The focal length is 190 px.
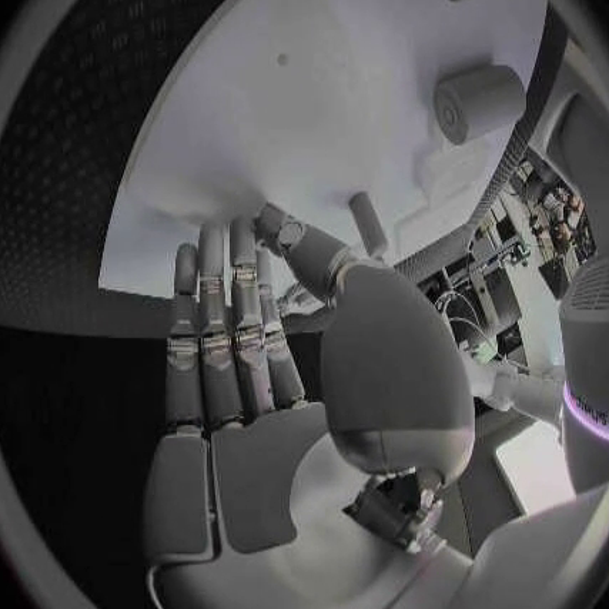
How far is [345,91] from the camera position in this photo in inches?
2.67

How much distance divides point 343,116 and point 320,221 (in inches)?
3.01

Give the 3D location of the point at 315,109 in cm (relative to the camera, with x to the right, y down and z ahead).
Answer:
(0.5, -7.4, 7.2)

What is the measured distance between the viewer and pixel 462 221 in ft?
0.89

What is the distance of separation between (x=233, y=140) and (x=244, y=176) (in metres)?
0.02

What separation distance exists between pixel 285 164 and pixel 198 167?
0.05 meters

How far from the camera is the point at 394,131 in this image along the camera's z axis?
0.09m

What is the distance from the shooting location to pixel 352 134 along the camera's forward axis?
0.09m

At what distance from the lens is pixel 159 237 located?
0.11m

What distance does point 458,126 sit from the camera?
0.217 ft

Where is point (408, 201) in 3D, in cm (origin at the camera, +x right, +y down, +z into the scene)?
(10.9, -8.5, 17.0)

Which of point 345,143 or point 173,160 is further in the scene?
point 345,143

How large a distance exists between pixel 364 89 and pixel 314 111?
0.03m

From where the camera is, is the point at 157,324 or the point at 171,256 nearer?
the point at 171,256

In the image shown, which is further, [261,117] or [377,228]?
[377,228]

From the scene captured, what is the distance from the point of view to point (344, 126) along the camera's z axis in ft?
0.28

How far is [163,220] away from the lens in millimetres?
97

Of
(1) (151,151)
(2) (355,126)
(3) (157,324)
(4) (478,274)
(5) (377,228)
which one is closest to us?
(1) (151,151)

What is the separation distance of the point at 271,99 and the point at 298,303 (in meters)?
0.23

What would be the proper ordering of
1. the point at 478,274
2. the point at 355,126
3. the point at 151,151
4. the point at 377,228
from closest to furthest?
1. the point at 151,151
2. the point at 355,126
3. the point at 377,228
4. the point at 478,274

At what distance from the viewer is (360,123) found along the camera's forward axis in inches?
3.33

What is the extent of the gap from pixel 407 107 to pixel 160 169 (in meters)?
0.14

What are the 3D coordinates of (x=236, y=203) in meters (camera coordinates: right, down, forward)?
(-0.041, -0.048, 0.103)
